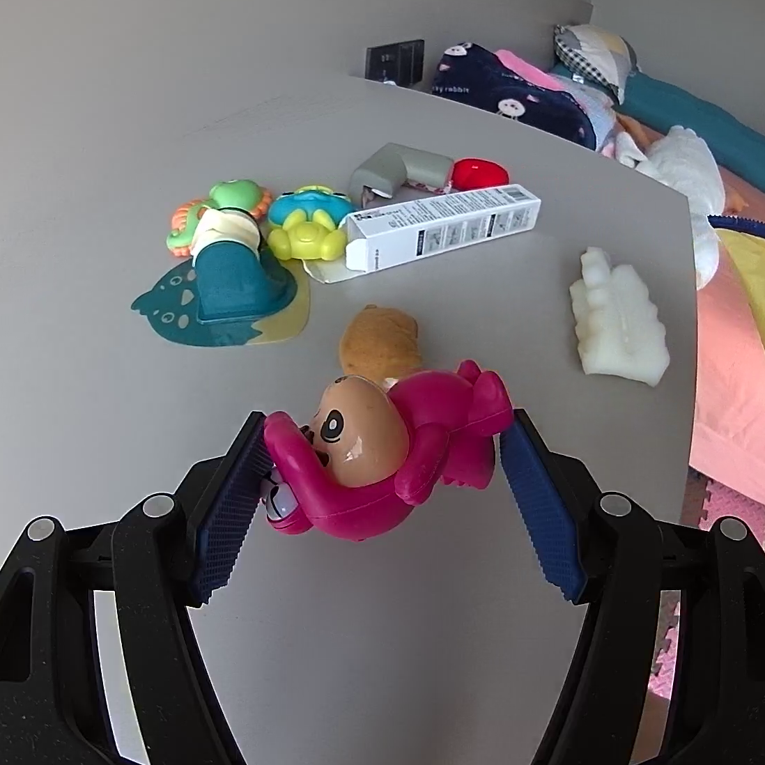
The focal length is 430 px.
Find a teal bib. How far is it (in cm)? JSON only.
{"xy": [228, 297], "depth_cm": 21.6}
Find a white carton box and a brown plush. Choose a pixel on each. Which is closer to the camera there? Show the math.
White carton box: at (444, 228), depth: about 26.3 cm
Brown plush: at (381, 336), depth: about 18.8 cm
Compare the depths: 18.8 < 26.3
Closer: brown plush
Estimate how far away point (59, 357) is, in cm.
19.1
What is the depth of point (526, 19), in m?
1.08
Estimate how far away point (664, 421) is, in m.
0.20
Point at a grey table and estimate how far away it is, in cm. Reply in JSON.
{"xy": [97, 413], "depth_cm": 17.3}
